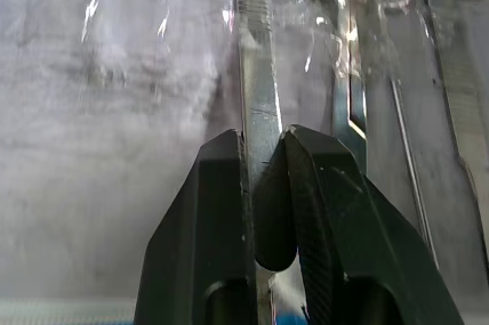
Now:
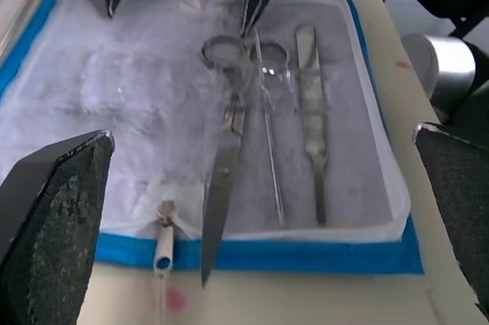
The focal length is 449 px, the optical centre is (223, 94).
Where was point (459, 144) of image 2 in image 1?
on the gripper
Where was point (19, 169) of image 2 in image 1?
on the gripper
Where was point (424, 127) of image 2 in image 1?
on the gripper
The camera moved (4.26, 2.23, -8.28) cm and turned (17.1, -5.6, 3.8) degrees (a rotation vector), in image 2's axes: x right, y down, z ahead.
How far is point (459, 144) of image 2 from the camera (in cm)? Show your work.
In image 1: it moves with the camera, so can't triangulate
Estimated depth ≈ 8.3 cm
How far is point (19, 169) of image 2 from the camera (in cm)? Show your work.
In image 1: it moves with the camera, so can't triangulate
Estimated depth ≈ 7.3 cm
